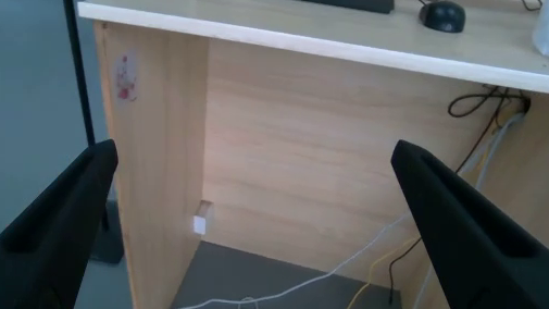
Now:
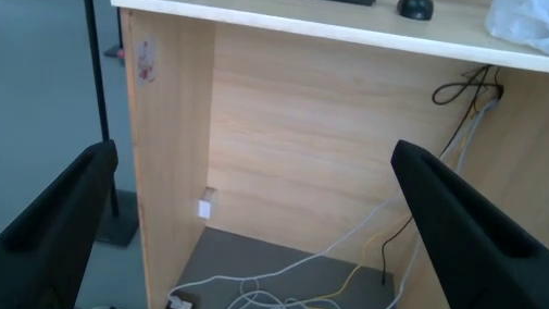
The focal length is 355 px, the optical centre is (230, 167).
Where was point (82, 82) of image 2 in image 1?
[73, 83]
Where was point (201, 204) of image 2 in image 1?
[196, 218]
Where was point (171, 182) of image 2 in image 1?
[161, 203]
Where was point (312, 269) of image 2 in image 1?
[316, 289]
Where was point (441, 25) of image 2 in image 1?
[476, 39]
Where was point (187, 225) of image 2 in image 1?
[180, 241]
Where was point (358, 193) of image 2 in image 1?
[365, 209]
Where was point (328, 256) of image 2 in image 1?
[332, 273]
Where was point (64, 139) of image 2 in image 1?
[54, 145]
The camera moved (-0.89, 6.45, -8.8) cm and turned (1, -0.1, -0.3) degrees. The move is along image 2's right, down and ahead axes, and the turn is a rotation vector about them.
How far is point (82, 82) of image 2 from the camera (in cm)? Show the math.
In image 1: (73, 83)
Lens distortion: small
Corrected for the turn = (73, 83) rotated by (-1, 0.1, 0.3) degrees = (75, 89)
Parallax in x = 75 - 82 = -7 px, too small to triangulate
Estimated depth ≈ 236.8 cm
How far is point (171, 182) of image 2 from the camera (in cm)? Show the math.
In image 1: (161, 203)
Lens distortion: small
Corrected for the turn = (161, 203) rotated by (-1, 0.1, 0.3) degrees = (161, 209)
Parallax in y = 209 - 182 = 27 px
Pixels from centre = 209 - 167 = 42 px
Depth = (focal length × move down - pixels from centre × move ahead) / parallax = (355 × 6.45 - 42 × (-8.8)) / 27 = (2289.75 - (-369.6)) / 27 = 2659.35 / 27 = 98.5 cm
